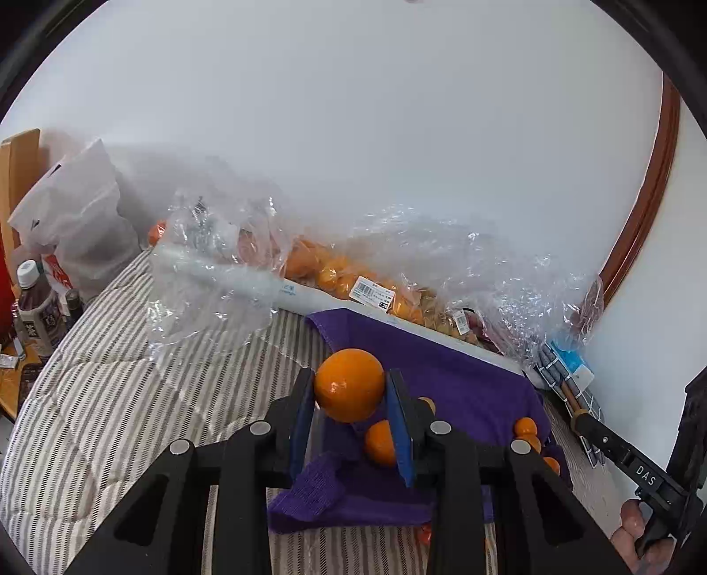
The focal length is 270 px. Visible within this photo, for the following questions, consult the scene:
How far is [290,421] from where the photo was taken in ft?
0.265

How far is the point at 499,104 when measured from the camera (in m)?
0.300

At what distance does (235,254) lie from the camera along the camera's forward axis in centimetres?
24.6

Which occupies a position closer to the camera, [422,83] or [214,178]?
[422,83]

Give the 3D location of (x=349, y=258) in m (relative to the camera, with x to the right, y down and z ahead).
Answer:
(0.001, -0.072, 0.401)

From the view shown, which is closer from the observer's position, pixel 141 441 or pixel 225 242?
pixel 141 441

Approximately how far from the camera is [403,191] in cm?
38.9

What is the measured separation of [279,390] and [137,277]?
0.705ft

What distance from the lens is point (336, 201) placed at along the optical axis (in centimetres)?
39.1

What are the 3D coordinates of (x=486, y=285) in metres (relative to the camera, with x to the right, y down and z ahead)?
(0.238, -0.036, 0.427)

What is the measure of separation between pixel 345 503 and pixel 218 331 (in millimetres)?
178

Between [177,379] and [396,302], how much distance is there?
0.292 m

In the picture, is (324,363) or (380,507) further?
(380,507)

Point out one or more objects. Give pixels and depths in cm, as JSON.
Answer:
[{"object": "orange", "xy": [349, 384], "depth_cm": 10.9}, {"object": "purple cloth", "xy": [442, 367], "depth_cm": 32.7}]

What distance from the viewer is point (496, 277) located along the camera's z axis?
0.426 m

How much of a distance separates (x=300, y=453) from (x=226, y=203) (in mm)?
260

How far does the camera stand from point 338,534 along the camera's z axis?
0.144 m

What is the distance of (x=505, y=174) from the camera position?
37.3 centimetres
